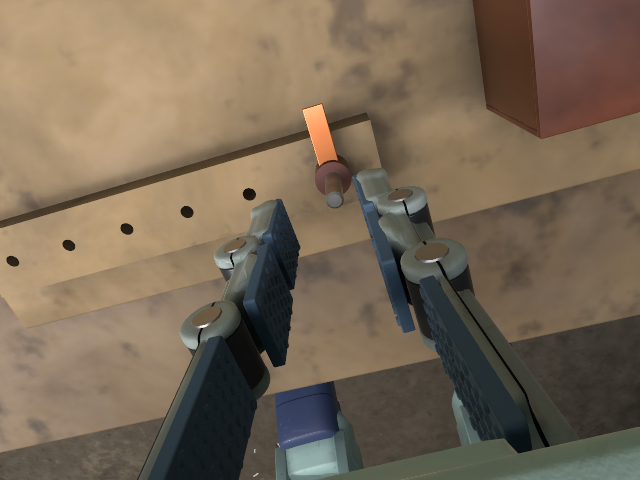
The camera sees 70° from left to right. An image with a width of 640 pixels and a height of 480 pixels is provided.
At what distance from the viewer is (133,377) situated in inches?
13.42

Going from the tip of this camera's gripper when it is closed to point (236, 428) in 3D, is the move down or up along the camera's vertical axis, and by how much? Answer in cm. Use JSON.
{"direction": "down", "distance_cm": 4.6}

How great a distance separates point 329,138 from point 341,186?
0.027 m

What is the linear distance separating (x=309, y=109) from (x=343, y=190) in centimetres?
4.2

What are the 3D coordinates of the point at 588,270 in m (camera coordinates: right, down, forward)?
(0.177, 0.020, 0.301)

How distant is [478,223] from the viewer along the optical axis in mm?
286

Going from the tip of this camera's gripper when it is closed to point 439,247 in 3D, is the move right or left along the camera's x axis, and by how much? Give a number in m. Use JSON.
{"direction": "right", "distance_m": 0.027}

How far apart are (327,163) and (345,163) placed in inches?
0.44

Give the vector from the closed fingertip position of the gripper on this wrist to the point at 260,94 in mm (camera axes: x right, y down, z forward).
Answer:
(-34, -74, 69)

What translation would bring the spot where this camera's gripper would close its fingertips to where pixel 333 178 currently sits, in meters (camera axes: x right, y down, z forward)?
(0.004, -0.027, 0.044)

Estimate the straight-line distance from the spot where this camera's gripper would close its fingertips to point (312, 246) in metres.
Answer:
0.109

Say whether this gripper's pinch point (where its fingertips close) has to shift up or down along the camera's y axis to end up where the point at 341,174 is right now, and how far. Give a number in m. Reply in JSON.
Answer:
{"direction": "up", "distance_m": 0.030}

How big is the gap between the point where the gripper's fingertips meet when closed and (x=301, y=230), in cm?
10.5

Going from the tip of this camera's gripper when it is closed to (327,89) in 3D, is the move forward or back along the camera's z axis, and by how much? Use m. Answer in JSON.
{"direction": "forward", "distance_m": 0.068}

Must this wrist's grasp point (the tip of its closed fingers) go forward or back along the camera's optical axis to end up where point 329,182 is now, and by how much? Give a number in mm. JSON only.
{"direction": "forward", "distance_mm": 40}

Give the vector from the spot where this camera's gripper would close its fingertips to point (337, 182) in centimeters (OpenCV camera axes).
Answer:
(0.6, -2.4, 3.9)

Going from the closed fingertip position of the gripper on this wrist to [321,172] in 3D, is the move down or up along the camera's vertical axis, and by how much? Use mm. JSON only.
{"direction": "up", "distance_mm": 31}

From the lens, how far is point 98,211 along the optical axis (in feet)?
0.811

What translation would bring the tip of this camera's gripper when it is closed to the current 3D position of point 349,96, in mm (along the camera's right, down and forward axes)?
(13, -74, 70)

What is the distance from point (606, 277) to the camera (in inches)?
11.93
